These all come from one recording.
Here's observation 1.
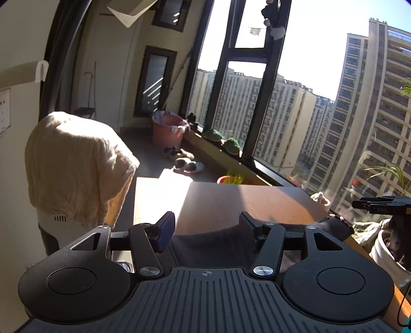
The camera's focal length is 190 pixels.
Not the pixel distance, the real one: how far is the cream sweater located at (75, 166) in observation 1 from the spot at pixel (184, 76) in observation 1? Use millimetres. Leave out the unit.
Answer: 2466
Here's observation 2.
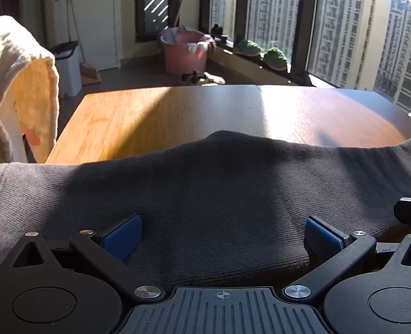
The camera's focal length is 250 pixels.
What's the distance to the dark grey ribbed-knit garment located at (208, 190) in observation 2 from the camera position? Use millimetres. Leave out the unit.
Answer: 174
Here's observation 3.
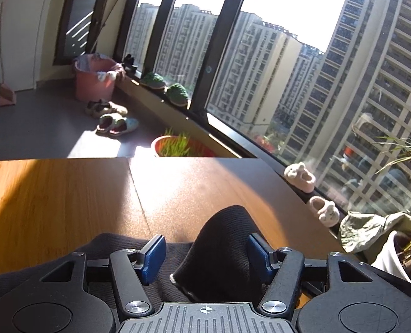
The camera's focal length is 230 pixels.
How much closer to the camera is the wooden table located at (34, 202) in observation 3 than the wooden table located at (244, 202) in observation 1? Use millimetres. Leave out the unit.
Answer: 264
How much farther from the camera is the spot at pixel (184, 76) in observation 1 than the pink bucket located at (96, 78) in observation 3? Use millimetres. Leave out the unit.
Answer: 843
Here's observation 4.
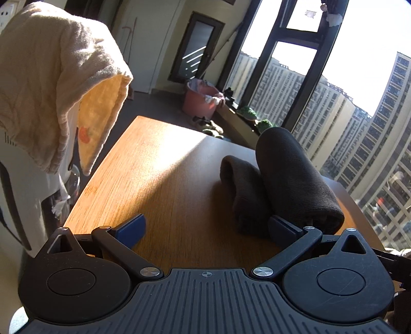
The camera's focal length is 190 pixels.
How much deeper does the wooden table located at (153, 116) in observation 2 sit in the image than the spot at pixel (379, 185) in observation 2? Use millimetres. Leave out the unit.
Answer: 112
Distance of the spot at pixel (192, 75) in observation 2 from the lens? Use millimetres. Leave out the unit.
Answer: 1684
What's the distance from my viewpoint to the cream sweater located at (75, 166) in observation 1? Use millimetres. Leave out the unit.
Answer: 214
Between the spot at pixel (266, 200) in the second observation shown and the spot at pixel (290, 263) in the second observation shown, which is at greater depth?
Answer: spot at pixel (266, 200) in the second observation shown
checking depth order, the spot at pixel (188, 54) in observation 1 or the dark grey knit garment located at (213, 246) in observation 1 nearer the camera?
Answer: dark grey knit garment located at (213, 246) in observation 1
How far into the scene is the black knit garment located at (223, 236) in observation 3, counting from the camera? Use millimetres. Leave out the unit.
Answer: 154
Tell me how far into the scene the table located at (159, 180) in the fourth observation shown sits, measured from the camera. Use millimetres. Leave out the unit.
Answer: 194
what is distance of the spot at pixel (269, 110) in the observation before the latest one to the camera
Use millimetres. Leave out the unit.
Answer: 1170
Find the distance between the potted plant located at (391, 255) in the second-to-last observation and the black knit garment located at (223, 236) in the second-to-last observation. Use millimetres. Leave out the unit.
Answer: 651
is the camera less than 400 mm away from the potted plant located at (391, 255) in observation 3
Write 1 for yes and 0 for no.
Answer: 0
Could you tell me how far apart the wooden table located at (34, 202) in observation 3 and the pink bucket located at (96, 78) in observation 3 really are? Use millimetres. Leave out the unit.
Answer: 1620
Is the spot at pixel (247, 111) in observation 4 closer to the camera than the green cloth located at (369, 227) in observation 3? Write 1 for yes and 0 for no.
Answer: 0
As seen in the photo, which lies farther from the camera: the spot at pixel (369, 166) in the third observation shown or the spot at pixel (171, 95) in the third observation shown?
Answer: spot at pixel (171, 95) in the third observation shown
